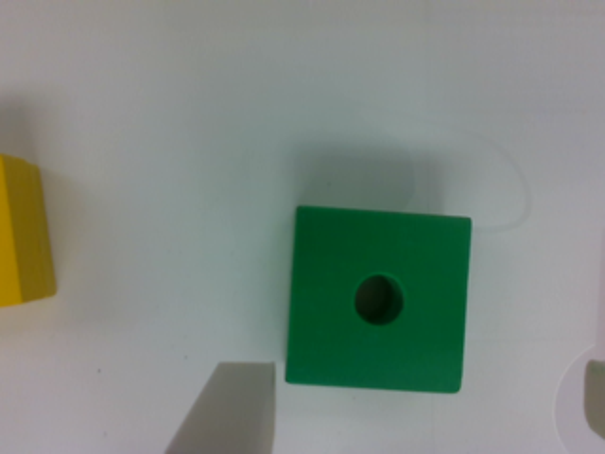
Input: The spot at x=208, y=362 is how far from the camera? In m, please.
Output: Maybe 0.212 m.
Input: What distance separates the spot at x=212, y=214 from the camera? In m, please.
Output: Roughly 0.212 m from the viewpoint.
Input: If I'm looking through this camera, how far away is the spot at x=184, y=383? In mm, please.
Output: The camera is 211 mm from the spot at x=184, y=383.
